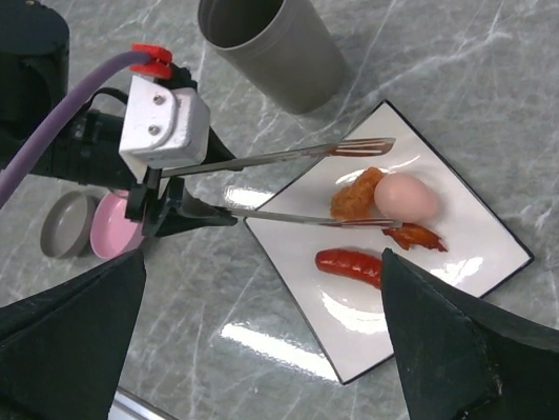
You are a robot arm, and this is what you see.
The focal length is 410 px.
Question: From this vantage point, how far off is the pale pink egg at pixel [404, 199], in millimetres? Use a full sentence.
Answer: The pale pink egg at pixel [404, 199] has a depth from the camera of 393 mm.

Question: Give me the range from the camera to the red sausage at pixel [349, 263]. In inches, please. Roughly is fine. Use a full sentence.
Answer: In camera coordinates, the red sausage at pixel [349, 263] has a depth of 17 in.

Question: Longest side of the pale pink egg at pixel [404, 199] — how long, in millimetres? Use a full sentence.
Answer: The longest side of the pale pink egg at pixel [404, 199] is approximately 62 mm.

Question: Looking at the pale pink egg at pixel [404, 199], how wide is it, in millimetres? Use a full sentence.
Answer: Width-wise, the pale pink egg at pixel [404, 199] comes in at 43 mm.

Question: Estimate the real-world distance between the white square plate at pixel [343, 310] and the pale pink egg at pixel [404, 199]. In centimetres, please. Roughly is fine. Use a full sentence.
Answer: The distance from the white square plate at pixel [343, 310] to the pale pink egg at pixel [404, 199] is 13 cm.

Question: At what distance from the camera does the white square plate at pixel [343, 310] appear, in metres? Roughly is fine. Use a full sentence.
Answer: The white square plate at pixel [343, 310] sits 0.43 m from the camera.

